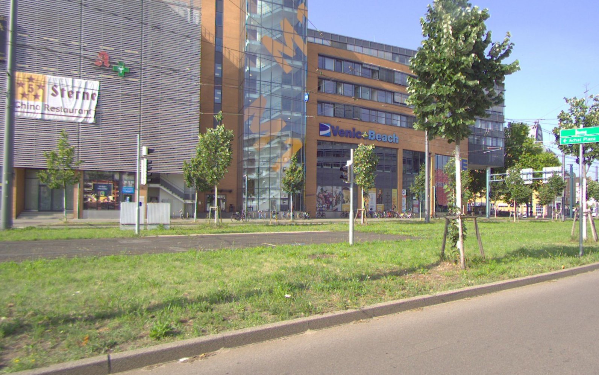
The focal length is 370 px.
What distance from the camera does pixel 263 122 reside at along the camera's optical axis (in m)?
45.4

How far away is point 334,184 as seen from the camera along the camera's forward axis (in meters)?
53.0

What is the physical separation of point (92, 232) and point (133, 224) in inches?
83.7

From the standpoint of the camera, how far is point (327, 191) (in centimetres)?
5244

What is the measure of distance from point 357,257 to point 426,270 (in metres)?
2.66

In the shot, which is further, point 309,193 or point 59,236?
point 309,193

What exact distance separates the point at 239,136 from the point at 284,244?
3695 centimetres

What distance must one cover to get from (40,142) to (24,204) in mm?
6319

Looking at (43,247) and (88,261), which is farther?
(43,247)

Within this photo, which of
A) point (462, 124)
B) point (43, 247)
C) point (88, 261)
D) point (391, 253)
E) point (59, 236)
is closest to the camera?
point (462, 124)

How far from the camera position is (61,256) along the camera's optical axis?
10169mm

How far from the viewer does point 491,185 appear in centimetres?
6071

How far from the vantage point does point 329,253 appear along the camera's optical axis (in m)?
10.9

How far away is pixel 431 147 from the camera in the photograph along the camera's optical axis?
61.8 m

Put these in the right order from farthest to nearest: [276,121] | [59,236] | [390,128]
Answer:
[390,128], [276,121], [59,236]

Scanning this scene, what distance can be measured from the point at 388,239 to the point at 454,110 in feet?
27.3

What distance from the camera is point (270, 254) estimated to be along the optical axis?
1041 cm

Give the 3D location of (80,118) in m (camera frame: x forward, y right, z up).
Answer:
(36.50, -21.06, 6.39)

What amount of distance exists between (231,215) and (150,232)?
63.4 ft

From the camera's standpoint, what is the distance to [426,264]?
802cm

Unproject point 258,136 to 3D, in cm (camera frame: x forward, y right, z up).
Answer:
(4507, -496, 584)

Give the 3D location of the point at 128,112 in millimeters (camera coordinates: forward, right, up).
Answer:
(38100, -17214, 7305)

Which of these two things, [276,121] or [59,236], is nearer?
[59,236]
